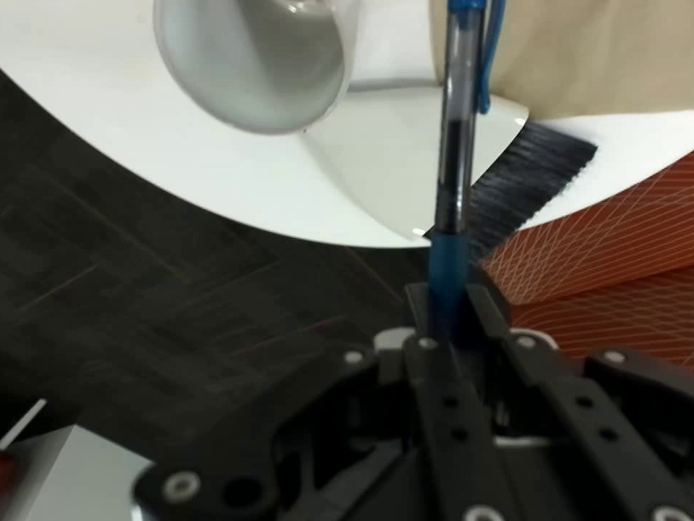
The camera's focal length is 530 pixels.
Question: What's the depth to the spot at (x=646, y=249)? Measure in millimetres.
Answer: 988 mm or so.

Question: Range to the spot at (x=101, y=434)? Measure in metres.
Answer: It's roughly 3.565 m from the lens.

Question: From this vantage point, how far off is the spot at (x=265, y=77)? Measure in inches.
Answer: That's 11.5 in.

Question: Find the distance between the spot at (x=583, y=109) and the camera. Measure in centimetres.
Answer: The spot at (x=583, y=109) sits about 36.3 cm away.

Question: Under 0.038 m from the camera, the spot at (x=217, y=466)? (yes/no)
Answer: no

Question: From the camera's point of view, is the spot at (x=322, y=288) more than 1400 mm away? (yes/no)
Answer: yes

